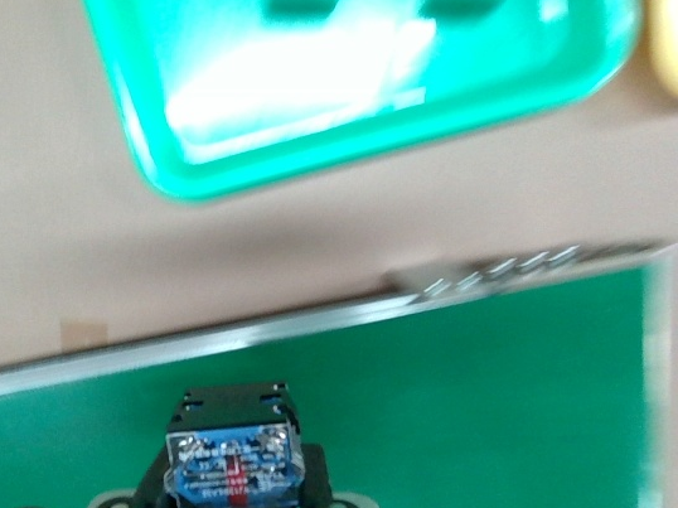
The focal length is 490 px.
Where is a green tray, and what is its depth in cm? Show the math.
Pixel: (245, 88)
Opposite edges: (115, 95), (586, 95)
Size in pixels = 586 - 115 = 471 px
Physical size: about 23.5 cm
Depth = focal length * physical size / size in pixels = 490 * 23.5 / 471 = 24.4 cm
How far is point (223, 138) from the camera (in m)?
0.269
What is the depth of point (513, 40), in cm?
25.5
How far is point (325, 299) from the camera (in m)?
0.294
